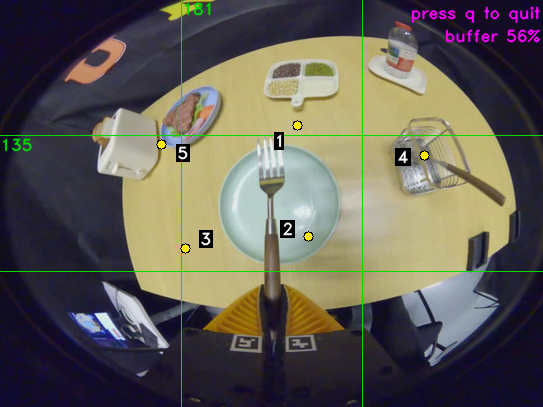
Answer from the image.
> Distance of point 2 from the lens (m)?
Estimated at 0.277 metres.
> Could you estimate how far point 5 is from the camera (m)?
Estimated at 0.440 metres.
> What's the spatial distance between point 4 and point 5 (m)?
I get 0.601 metres.
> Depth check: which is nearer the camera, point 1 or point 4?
Point 4 is nearer.
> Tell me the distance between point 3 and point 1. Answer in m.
Around 0.385 metres, point to point.
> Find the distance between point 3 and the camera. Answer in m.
It's 0.377 metres away.
